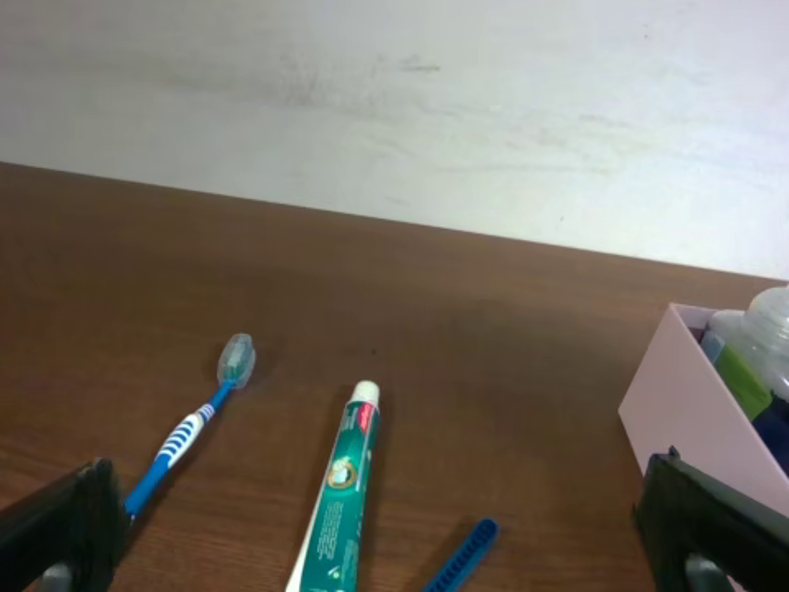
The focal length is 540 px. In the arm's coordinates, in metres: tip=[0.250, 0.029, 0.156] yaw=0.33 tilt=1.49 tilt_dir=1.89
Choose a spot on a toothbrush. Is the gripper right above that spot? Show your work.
Toothbrush: at (240, 356)
Going straight down, the gripper lands: below the image
Offset right in the image ≈ -0.078 m
Offset up in the image ≈ 0.218 m
Image right, in the arm's axes = (cos(yaw), sin(yaw)) = (cos(0.33), sin(0.33)) = (0.946, 0.324)
Image up, in the arm's axes = (-sin(yaw), cos(yaw)) = (-0.324, 0.946)
Move = offset right × image right + offset up × image up = -0.078 × (0.946, 0.324) + 0.218 × (-0.324, 0.946) = (-0.144, 0.181) m
Target = tip + move = (0.250, 0.029) + (-0.144, 0.181) = (0.106, 0.210) m
Length of the move = √((-0.144)² + 0.181²) = 0.231 m
Lined up (within 0.02 m)? 0.231 ≥ 0.02, so no
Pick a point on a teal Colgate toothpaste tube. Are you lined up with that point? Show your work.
Teal Colgate toothpaste tube: at (327, 559)
Going straight down, the gripper lands: below the image
Offset right in the image ≈ -0.007 m
Offset up in the image ≈ 0.084 m
Image right, in the arm's axes = (cos(yaw), sin(yaw)) = (cos(0.33), sin(0.33)) = (0.946, 0.324)
Image up, in the arm's axes = (-sin(yaw), cos(yaw)) = (-0.324, 0.946)
Move = offset right × image right + offset up × image up = -0.007 × (0.946, 0.324) + 0.084 × (-0.324, 0.946) = (-0.034, 0.077) m
Target = tip + move = (0.250, 0.029) + (-0.034, 0.077) = (0.216, 0.106) m
Length of the move = √((-0.034)² + 0.077²) = 0.084 m
Lined up (within 0.02 m)? 0.084 ≥ 0.02, so no
